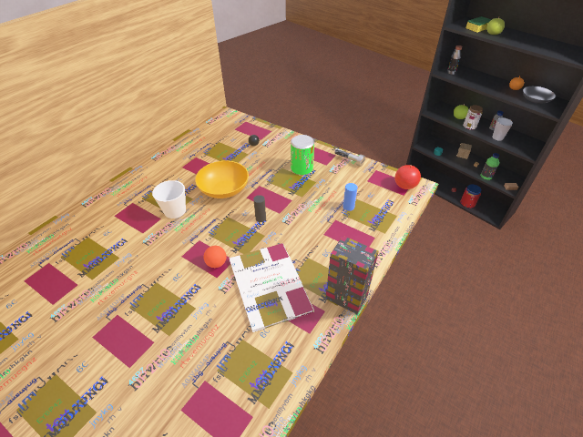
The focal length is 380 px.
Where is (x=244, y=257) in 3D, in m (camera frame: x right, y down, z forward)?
(-0.122, 0.100, 0.984)

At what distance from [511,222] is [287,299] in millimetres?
1898

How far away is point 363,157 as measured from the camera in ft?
4.058

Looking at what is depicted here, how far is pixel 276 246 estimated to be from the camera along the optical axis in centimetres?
100.9

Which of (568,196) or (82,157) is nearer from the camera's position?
(82,157)

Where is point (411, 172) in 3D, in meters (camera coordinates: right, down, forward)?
(0.358, -0.137, 1.132)

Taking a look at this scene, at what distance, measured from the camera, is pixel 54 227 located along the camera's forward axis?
1077 millimetres

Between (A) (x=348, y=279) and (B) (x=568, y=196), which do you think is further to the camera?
(B) (x=568, y=196)

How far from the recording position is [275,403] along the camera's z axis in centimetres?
74.1

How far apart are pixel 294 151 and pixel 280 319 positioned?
53.7 centimetres

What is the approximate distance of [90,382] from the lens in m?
0.772

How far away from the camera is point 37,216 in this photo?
1.066 meters

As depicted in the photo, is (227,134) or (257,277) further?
(227,134)

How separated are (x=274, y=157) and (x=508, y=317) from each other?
139.1 cm

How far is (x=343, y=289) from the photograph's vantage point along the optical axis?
83.9 cm

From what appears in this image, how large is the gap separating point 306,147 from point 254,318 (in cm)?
54.6

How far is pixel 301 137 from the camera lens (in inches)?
46.76
